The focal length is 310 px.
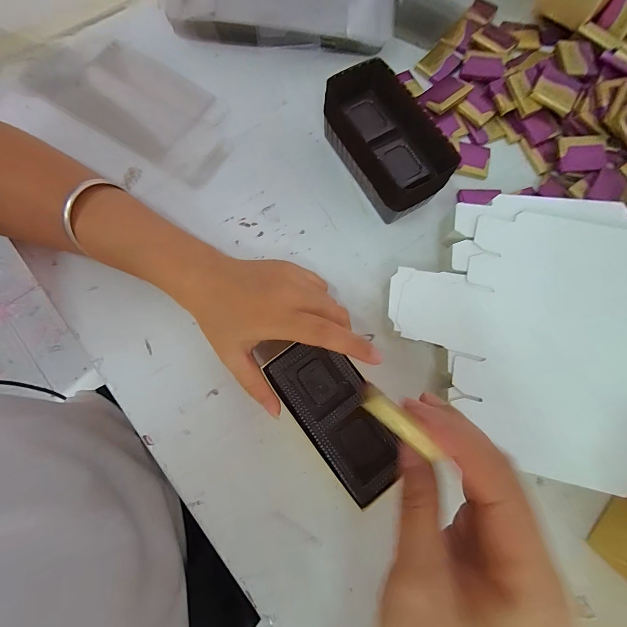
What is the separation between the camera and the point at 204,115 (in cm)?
28.3

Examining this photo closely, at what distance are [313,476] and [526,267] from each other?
231 mm

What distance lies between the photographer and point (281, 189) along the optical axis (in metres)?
0.277

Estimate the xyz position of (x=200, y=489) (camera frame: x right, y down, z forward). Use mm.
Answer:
(-82, 128, 226)

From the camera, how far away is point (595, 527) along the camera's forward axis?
0.227 metres

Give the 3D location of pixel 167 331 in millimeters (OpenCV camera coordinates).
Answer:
(-117, 15, 249)

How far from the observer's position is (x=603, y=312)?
23.7 centimetres

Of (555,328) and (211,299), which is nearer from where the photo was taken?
(211,299)

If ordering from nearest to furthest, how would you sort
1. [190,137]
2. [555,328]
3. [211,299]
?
[211,299] → [555,328] → [190,137]

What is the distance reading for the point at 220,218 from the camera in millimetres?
268

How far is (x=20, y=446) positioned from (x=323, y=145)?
0.326 m

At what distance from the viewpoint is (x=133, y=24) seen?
0.302 metres

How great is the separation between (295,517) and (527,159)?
373mm

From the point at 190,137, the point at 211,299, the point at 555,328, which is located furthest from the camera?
the point at 190,137

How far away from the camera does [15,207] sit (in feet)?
0.718

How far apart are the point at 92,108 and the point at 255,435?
1.069 ft

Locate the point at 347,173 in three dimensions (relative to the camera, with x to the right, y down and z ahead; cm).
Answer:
(3.1, -12.9, 28.4)

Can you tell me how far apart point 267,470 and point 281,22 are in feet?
1.248

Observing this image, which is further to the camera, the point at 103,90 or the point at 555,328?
the point at 103,90

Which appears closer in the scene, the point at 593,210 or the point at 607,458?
the point at 607,458

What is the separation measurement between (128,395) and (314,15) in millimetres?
361

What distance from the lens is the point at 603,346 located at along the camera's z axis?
0.233 m

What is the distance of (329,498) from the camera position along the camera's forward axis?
227 mm
